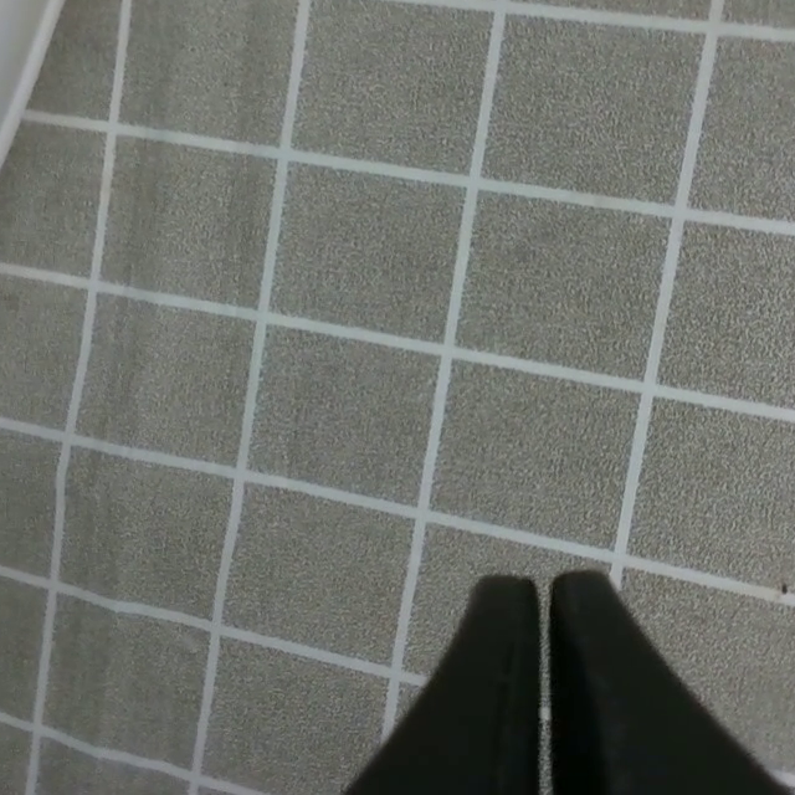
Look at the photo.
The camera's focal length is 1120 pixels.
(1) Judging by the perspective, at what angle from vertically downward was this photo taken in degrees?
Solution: 20°
